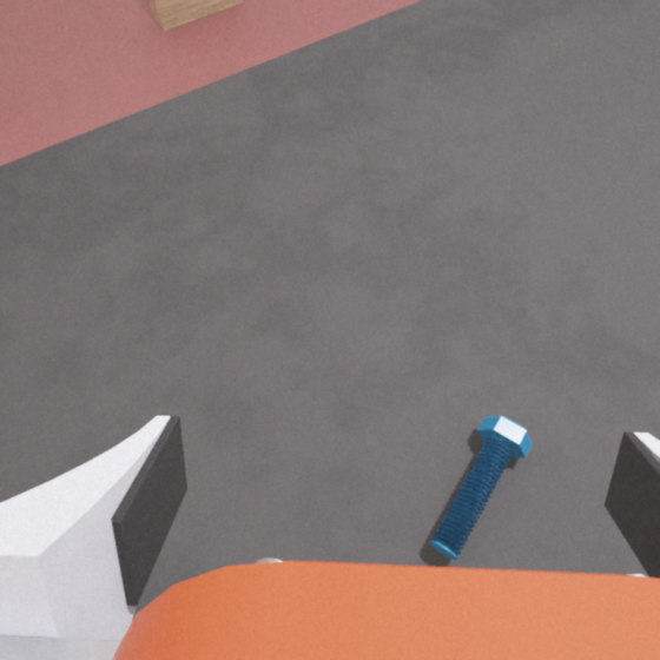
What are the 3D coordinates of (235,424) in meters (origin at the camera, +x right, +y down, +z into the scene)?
(-0.043, 0.043, 0.241)

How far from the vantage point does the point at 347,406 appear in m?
0.243

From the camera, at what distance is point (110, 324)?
269mm

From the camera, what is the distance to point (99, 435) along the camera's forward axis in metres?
0.241

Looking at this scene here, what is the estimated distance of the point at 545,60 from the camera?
14.01 inches

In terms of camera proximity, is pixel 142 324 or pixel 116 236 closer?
pixel 142 324

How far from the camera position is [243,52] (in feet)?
5.457

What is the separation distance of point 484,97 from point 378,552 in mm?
280

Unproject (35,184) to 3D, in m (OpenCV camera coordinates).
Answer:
(-0.176, -0.087, 0.320)

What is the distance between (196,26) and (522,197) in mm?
1792

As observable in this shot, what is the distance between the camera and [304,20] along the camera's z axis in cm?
173.2

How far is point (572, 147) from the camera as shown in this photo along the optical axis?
316 mm

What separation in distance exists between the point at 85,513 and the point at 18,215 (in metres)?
0.296

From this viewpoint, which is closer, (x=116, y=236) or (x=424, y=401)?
(x=424, y=401)

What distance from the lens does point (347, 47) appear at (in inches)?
14.64

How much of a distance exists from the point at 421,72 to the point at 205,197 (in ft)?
0.555

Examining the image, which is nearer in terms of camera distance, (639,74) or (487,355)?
(487,355)
